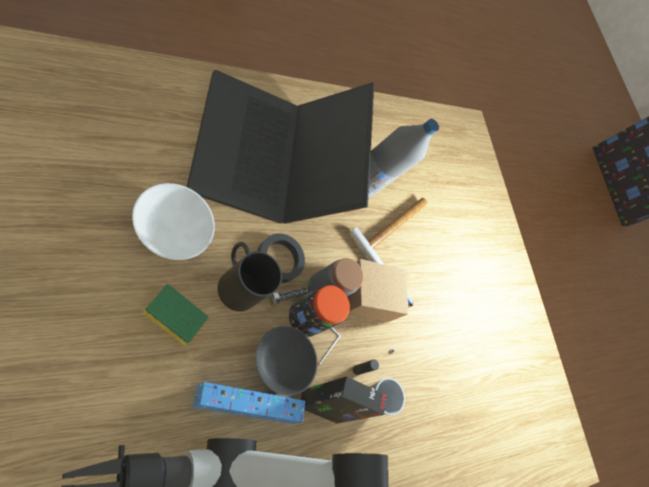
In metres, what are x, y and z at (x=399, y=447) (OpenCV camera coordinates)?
(0.163, 0.442, 1.198)

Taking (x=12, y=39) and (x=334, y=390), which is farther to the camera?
(x=12, y=39)

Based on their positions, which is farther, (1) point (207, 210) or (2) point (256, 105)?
(2) point (256, 105)

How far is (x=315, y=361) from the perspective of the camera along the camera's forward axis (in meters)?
1.125

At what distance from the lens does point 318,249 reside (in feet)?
4.184

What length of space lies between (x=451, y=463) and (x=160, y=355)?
0.701 metres

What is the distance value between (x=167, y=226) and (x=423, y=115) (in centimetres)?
88.3

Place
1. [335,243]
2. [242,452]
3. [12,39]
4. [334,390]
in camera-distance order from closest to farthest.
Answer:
[242,452] < [334,390] < [12,39] < [335,243]

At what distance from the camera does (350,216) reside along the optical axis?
53.53 inches

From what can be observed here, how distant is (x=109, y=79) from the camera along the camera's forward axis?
45.59 inches

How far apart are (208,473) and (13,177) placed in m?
0.621

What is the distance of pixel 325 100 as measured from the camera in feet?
4.409

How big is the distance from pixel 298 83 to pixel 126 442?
0.941m

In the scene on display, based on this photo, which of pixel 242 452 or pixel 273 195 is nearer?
pixel 242 452

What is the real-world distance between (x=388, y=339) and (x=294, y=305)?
0.870ft

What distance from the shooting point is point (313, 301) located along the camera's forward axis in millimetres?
1090

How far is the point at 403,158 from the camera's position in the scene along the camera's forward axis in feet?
3.917

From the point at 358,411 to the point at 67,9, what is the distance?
1.739 meters

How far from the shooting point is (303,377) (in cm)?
111.9

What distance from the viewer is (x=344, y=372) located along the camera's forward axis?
1.195 m

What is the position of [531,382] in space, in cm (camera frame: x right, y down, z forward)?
(55.4, 37.2, 147.6)

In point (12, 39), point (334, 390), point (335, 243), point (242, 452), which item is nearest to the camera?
point (242, 452)

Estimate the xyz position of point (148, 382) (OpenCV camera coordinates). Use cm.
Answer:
(-31.2, 24.8, 98.3)
